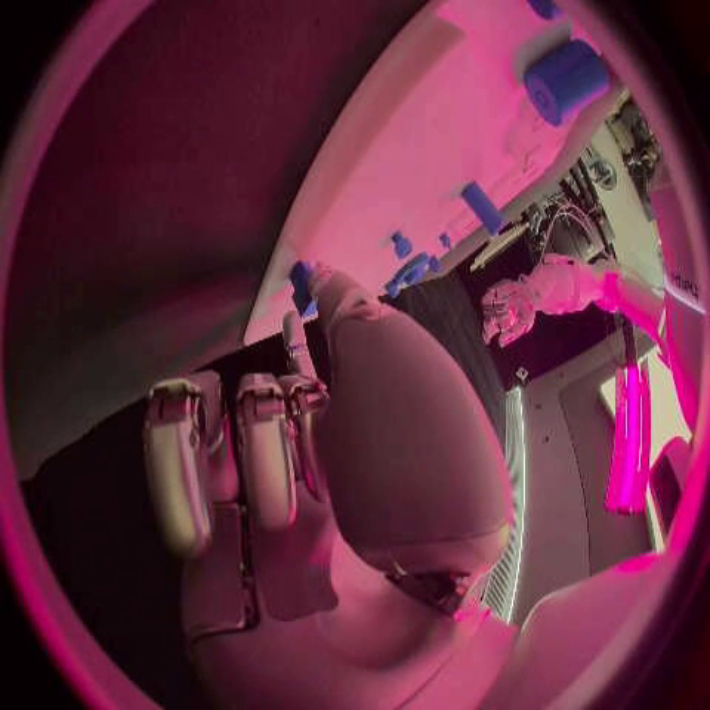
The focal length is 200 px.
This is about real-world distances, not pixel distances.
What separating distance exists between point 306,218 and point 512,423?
8.669 ft

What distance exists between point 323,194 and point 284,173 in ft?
0.06

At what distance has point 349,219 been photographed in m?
0.09

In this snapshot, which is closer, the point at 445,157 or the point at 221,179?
the point at 221,179

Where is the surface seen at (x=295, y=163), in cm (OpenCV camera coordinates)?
(-2.3, -6.4, 6.7)

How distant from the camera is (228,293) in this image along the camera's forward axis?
111mm

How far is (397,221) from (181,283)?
13.4 centimetres

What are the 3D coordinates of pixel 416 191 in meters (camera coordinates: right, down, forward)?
(0.039, -0.076, 0.099)

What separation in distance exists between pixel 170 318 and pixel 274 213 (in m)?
0.08

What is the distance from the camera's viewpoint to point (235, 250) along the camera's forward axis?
0.09m

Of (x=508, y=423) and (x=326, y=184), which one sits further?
(x=508, y=423)

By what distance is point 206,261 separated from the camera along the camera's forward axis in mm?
80

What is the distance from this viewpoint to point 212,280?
0.304 feet

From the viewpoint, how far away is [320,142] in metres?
0.06

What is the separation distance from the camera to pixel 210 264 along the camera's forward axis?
0.273 ft

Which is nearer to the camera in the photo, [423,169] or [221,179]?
[221,179]

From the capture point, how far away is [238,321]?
0.478 feet

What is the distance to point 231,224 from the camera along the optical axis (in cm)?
7.3

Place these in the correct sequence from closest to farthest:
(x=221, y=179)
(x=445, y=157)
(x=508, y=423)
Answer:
(x=221, y=179) → (x=445, y=157) → (x=508, y=423)

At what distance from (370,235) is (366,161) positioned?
0.193 ft

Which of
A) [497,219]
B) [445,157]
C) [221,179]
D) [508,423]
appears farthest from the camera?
[508,423]

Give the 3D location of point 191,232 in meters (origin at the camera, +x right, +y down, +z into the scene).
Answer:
(-0.066, -0.041, 0.062)

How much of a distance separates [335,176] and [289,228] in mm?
35
